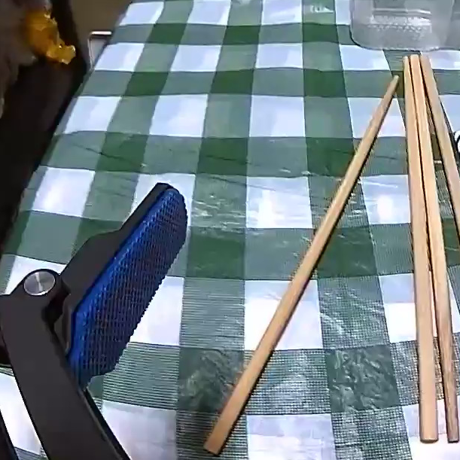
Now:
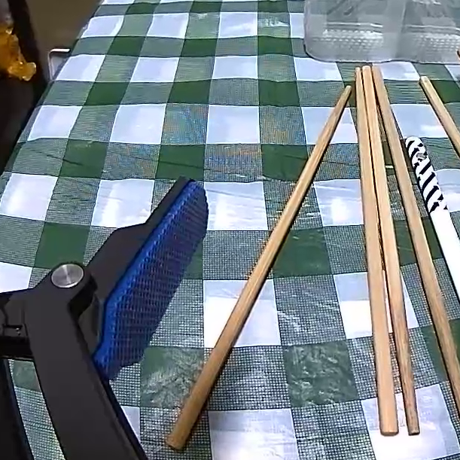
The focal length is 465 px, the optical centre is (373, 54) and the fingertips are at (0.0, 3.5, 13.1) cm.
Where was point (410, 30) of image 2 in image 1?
[459, 17]
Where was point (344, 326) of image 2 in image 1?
[388, 329]
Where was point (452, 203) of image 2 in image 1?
out of view
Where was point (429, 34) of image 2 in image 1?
out of view
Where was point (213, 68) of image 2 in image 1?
[256, 57]
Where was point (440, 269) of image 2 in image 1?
out of view
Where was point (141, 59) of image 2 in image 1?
[182, 48]
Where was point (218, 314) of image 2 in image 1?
[260, 315]
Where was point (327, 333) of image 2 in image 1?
[370, 336]
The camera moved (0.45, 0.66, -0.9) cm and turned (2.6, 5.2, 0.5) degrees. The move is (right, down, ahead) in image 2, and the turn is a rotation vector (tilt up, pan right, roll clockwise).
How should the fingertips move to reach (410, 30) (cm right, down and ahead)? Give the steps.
Same point in image 1: (459, 17)
Lens distortion: small
Without the rotation = (459, 17) rotated by (-2.6, -5.2, -0.5) degrees = (416, 38)
Disparity in y = 38 − 30 = 8 px, too small to triangulate
Depth ≈ 34.0 cm
Right of the camera = (x − centre x) × depth / focal length = (410 − 373) × 34.0 / 465 = 2.7 cm
Down from the camera = (y − centre y) × depth / focal length = (30 − 54) × 34.0 / 465 = -1.8 cm
Offset = (right, down, depth) − fingertips = (2.7, -1.8, 34.0) − (0.0, 3.5, 13.1) = (2.7, -5.3, 20.9) cm
Would closing now pinch that exact spot? no
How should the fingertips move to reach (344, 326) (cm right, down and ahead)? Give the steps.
Same point in image 1: (388, 329)
Lens distortion: noticeable, but triangulation still works here
Without the rotation = (388, 329) rotated by (-2.6, -5.2, -0.5) degrees = (348, 359)
Disparity in y = 359 − 326 = 33 px
Pixels from centre = 359 − 54 = 305 px
Depth = (focal length × move down − pixels from centre × move ahead) / disparity = (465 × 0.66 − 305 × (-0.9)) / 33 = (306.9 − (-274.5)) / 33 = 581.4 / 33 = 17.6 cm
Right of the camera ≈ -1.3 cm
Down from the camera ≈ 11.8 cm
Offset = (right, down, depth) − fingertips = (-1.3, 11.8, 17.6) − (0.0, 3.5, 13.1) = (-1.3, 8.3, 4.5) cm
Would closing now pinch that exact spot? no
